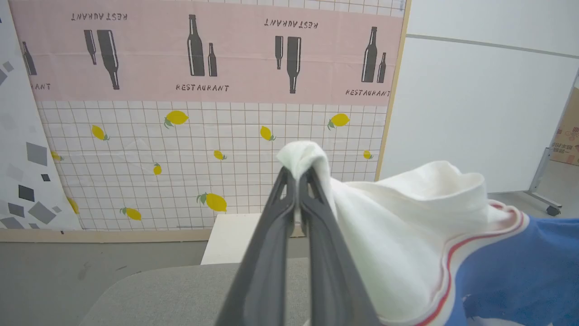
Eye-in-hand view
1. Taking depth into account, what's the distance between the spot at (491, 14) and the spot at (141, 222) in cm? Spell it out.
One hundred seventy-nine centimetres.
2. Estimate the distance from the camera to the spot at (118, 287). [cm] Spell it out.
Forty-one centimetres.
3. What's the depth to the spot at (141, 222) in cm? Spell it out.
Ninety-two centimetres.
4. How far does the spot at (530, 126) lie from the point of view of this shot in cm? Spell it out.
One hundred seventeen centimetres.
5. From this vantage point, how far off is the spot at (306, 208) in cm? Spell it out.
Eight centimetres.
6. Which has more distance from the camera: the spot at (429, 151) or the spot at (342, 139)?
The spot at (429, 151).
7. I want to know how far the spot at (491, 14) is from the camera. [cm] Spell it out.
Ninety-four centimetres.
